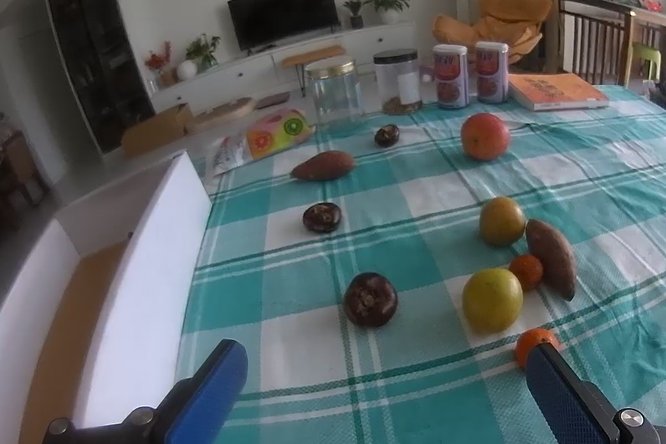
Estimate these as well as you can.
Does a 8.8 centimeters opening suffice to grasp the dark chestnut at column 371, row 298 across its width? Reply YES or NO.
YES.
I want to know how far the dark chestnut at column 371, row 298 is from the yellow fruit at column 491, row 293. [cm] Digits only.
9.9
At what distance from the camera does the smaller dark fruit at column 387, row 135 appear (cm)? Digits only.
51.2
